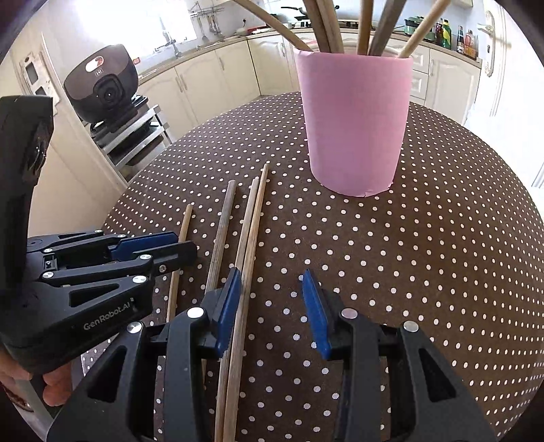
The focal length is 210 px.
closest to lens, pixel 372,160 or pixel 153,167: pixel 372,160
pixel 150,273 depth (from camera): 94 mm
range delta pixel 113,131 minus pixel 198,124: -943 mm
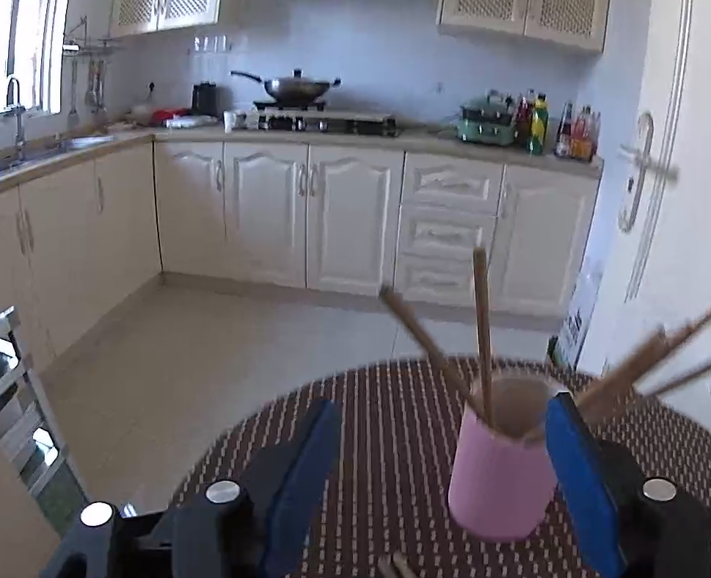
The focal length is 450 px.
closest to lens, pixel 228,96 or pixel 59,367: pixel 59,367
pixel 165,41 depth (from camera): 2240 mm
